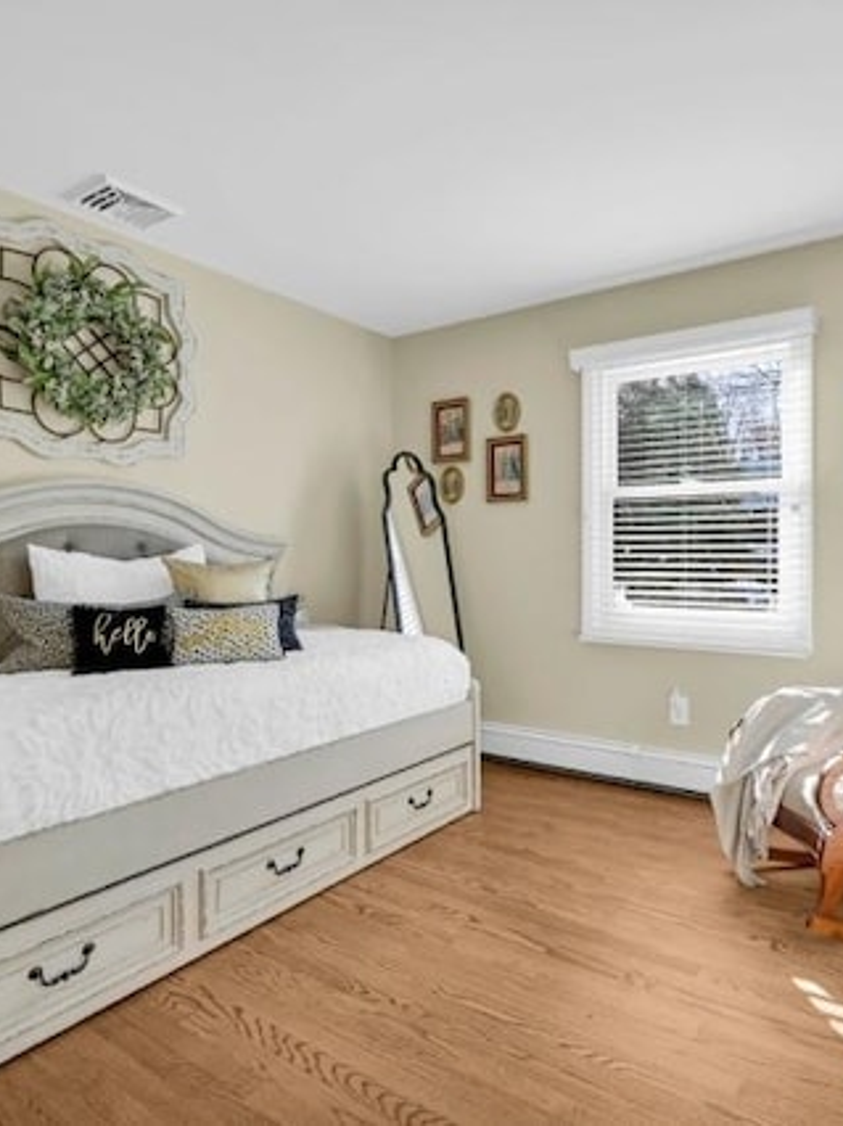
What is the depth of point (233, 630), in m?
2.465
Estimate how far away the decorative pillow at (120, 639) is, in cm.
231.1
